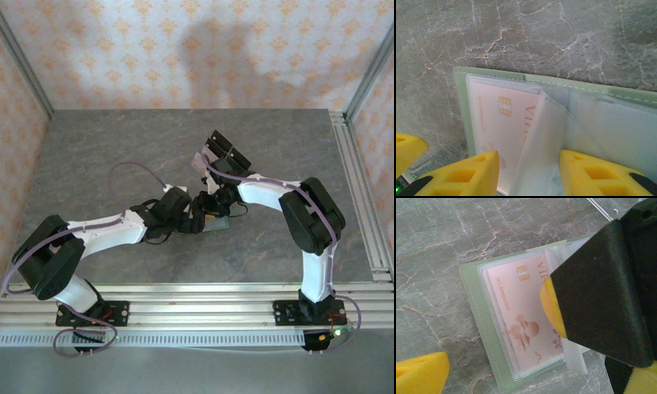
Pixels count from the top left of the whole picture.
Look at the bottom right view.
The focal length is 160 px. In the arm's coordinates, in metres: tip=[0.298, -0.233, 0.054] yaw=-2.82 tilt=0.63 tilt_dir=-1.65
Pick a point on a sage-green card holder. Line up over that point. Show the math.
Sage-green card holder: pixel (483, 332)
Where the gripper would land: (514, 345)
Offset right in the picture ≈ -0.024 m
Offset up in the picture ≈ 0.010 m
Picture right, in the arm's axes = (cos(yaw), sin(yaw)) = (cos(-2.82), sin(-2.82)) = (-0.949, -0.316)
Picture up, in the arm's axes = (-sin(yaw), cos(yaw)) = (0.316, -0.949)
Move = offset right * picture right + offset up * picture up = -0.024 * (-0.949, -0.316) + 0.010 * (0.316, -0.949) = (0.026, -0.002) m
Goal = tip + move = (0.298, -0.233) + (0.026, -0.002) = (0.324, -0.235) m
Length of the move = sqrt(0.026^2 + (-0.002)^2) = 0.026 m
Already lined up (within 0.02 m)? 0.026 >= 0.02, so no
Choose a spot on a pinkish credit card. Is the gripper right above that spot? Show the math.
Pinkish credit card: pixel (518, 304)
Where the gripper would land: (514, 345)
Offset right in the picture ≈ 0.003 m
Offset up in the picture ≈ 0.033 m
Picture right, in the arm's axes = (cos(yaw), sin(yaw)) = (cos(-2.82), sin(-2.82)) = (-0.949, -0.316)
Picture up, in the arm's axes = (-sin(yaw), cos(yaw)) = (0.316, -0.949)
Move = offset right * picture right + offset up * picture up = 0.003 * (-0.949, -0.316) + 0.033 * (0.316, -0.949) = (0.008, -0.032) m
Goal = tip + move = (0.298, -0.233) + (0.008, -0.032) = (0.306, -0.265) m
Length of the move = sqrt(0.008^2 + (-0.032)^2) = 0.033 m
Lined up (within 0.02 m)? 0.033 >= 0.02, so no
